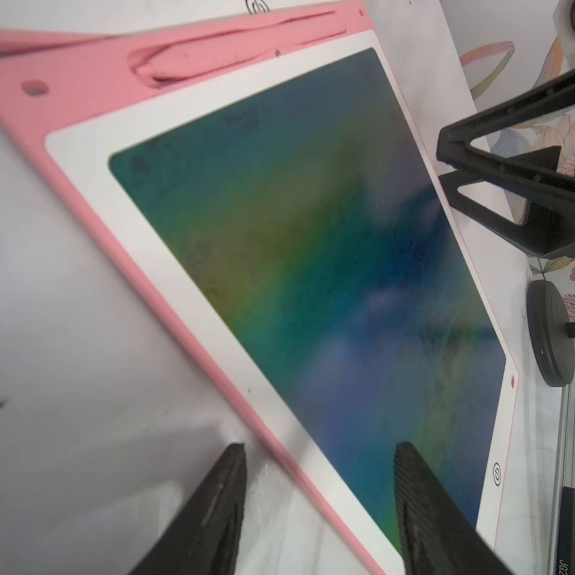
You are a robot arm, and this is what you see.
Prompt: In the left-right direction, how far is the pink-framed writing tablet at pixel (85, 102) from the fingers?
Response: Left 0.061 meters

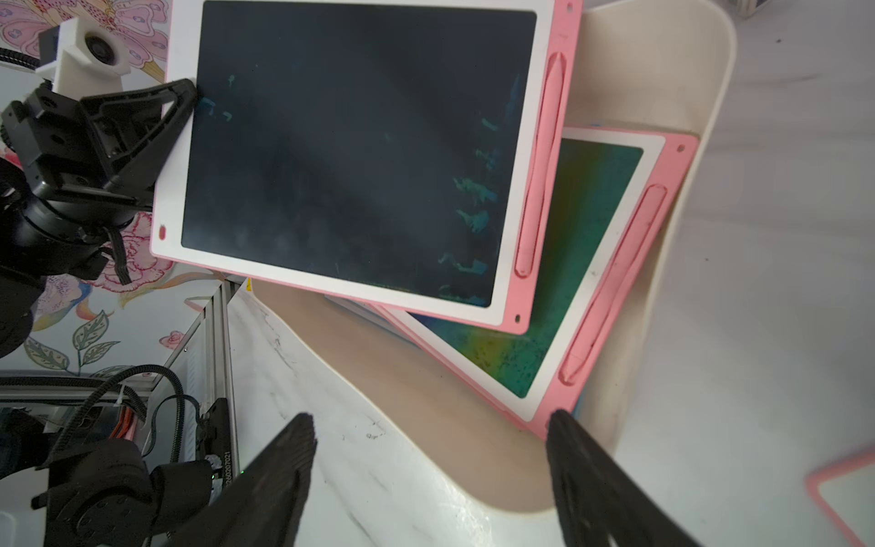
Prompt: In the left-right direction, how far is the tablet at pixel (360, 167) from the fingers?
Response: Left 0.044 meters

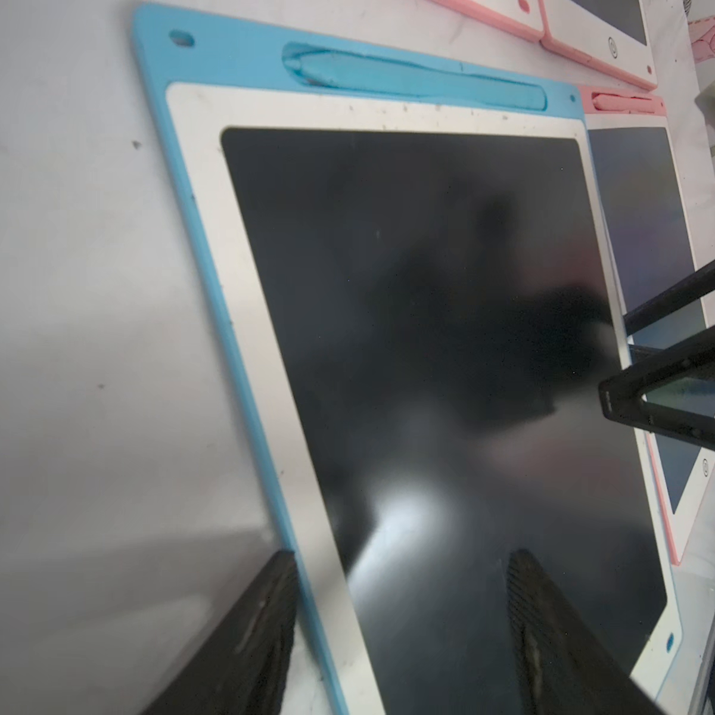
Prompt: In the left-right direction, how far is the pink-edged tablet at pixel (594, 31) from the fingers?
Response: Right 0.117 meters

